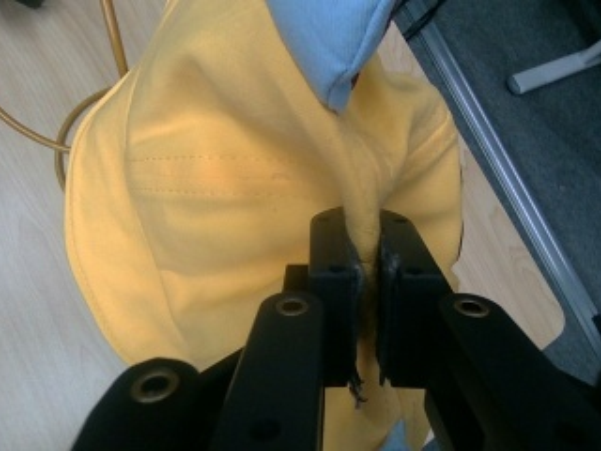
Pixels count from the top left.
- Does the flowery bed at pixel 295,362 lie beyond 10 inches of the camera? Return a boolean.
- There isn't a flowery bed in this view.
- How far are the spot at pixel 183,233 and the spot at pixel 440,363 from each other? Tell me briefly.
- Roughly 3.9 inches in a straight line.
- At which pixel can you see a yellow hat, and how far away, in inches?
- 230,179, 5.2 inches
